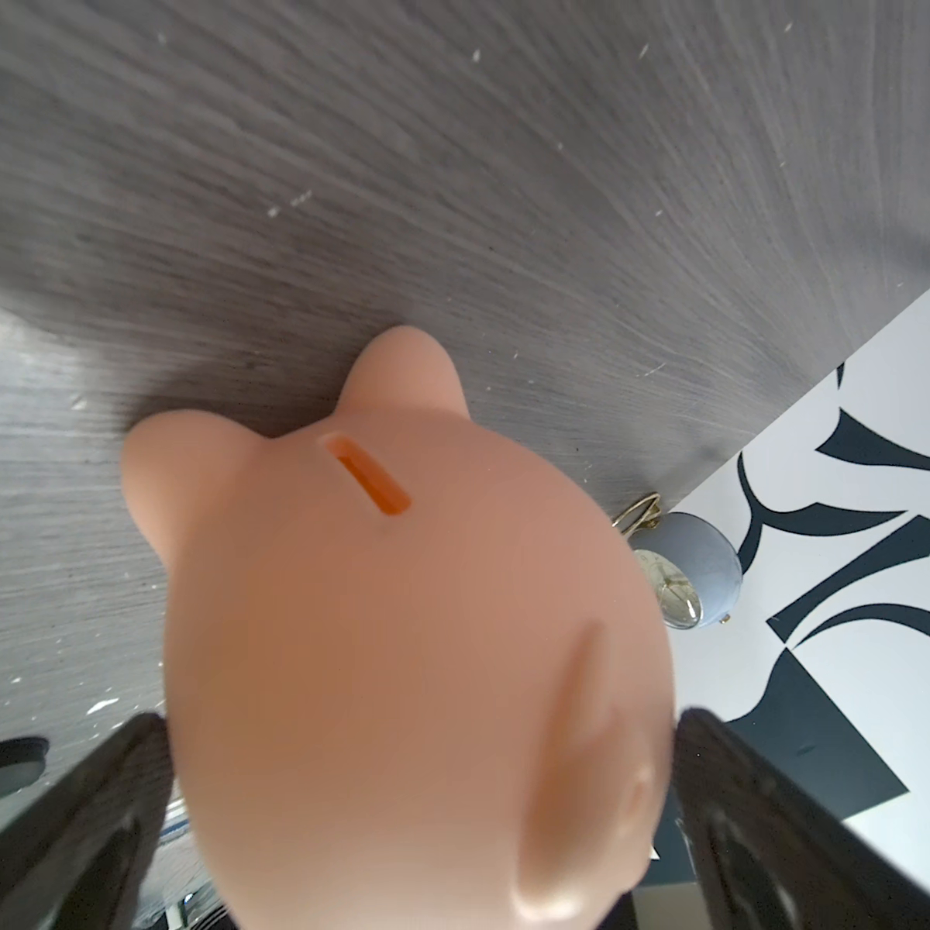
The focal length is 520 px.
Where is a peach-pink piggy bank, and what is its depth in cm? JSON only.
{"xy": [420, 660], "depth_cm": 7.6}
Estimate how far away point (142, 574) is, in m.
0.154
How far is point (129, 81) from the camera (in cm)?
7.2
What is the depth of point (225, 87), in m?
0.078
